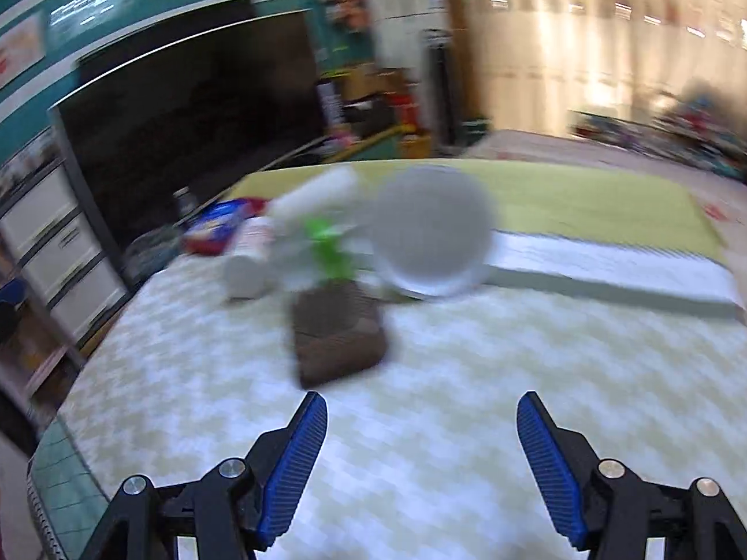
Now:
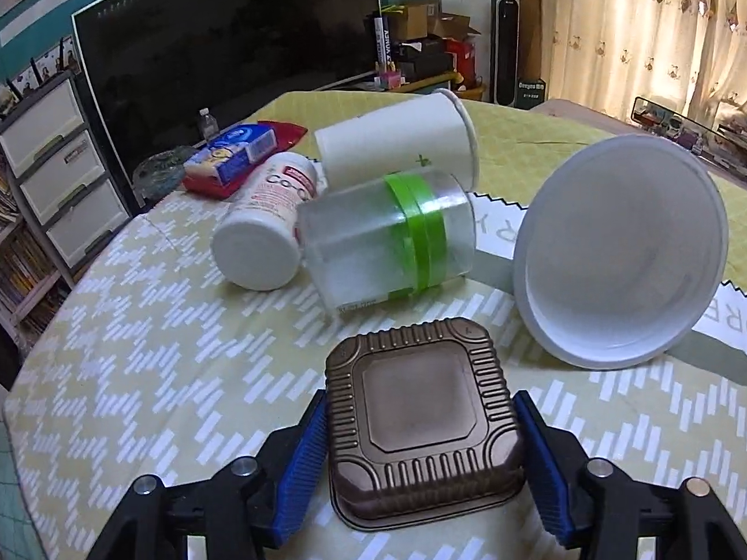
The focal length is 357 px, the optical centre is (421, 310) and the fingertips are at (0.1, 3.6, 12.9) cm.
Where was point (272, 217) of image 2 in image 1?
[256, 252]
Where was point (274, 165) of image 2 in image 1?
[250, 225]
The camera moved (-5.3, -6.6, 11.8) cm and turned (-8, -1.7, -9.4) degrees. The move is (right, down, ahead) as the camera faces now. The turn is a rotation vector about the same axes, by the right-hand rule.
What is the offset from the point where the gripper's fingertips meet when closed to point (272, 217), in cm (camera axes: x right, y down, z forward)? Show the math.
Same point in image 1: (256, 252)
Lens distortion: too large to triangulate
Depth ~ 15.3 cm
Right of the camera ~ -7.0 cm
Down from the camera ~ -4.3 cm
Offset = (right, down, depth) - fingertips = (-7.0, -4.3, 15.3) - (0.1, 3.6, 12.9) = (-7.1, -7.9, 2.4) cm
Is that point where the fingertips would close? no
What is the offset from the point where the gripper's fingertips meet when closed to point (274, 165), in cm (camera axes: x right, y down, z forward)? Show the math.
Same point in image 1: (250, 225)
Lens distortion: significant, but it mostly cancels in the depth
Without the rotation = (250, 225) rotated by (8, 1.7, 9.4) degrees = (276, 144)
Disparity in y = 144 - 165 = -21 px
Pixels from centre = 144 - 310 = -166 px
Depth = (focal length * move down - pixels from centre * move ahead) / disparity = (357 * (-6.6) - (-166) * 11.8) / (-21) = (-2356.2 - (-1958.8)) / (-21) = -397.4 / (-21) = 18.9 cm
Right of the camera ~ -8.9 cm
Down from the camera ~ -8.8 cm
Offset = (right, down, depth) - fingertips = (-8.9, -8.8, 18.9) - (0.1, 3.6, 12.9) = (-9.0, -12.4, 6.0) cm
Is that point where the fingertips would close? no
